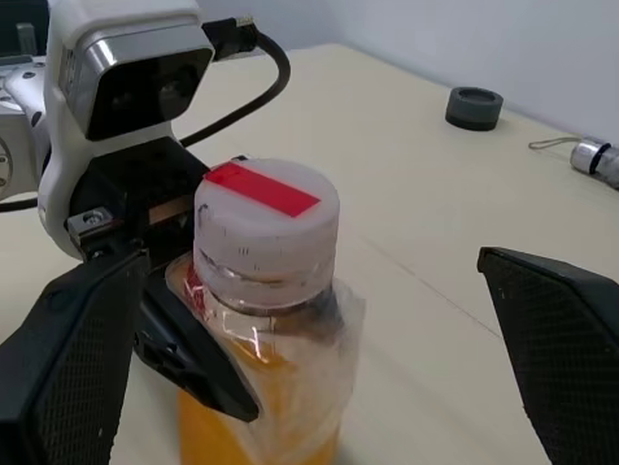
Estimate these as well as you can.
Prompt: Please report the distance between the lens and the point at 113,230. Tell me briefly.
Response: Somewhere near 16.9 centimetres.

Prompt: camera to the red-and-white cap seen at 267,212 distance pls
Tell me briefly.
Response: That's 12.2 centimetres.

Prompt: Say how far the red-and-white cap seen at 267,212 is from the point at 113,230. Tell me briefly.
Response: Best guess: 7.4 centimetres.

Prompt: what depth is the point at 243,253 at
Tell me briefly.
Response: 11.9 centimetres from the camera.

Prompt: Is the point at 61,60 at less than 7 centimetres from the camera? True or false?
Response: False

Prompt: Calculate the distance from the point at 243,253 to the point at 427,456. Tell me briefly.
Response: Roughly 20.1 centimetres in a straight line.

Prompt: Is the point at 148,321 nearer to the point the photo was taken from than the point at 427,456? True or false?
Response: True

